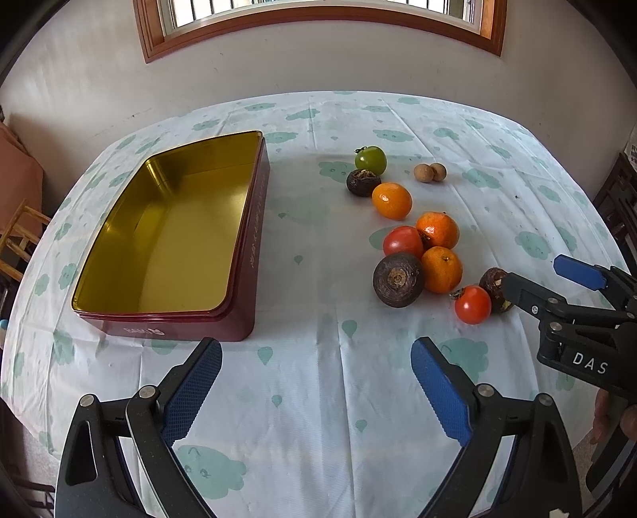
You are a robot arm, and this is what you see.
How much larger is the depth of the point at <344, 77> than that of the point at <340, 456>?
=> 60.6 cm
Report the depth value at the point at <323, 199>.
=> 24.5 cm
is the point at <127, 383> more distant from the lens than the point at <178, 443>
=> yes
If I'm looking through this camera, how far away is the point at <281, 85>?
=> 76.4 cm
In this picture, how far from the camera is the point at <422, 222>?
=> 18.9 cm
Using depth, how far is the point at <281, 85> from the point at <422, 222>?
=> 92.8 cm
Using depth, how far is the point at <127, 383> from the point at <340, 456>?
=> 17.6 cm
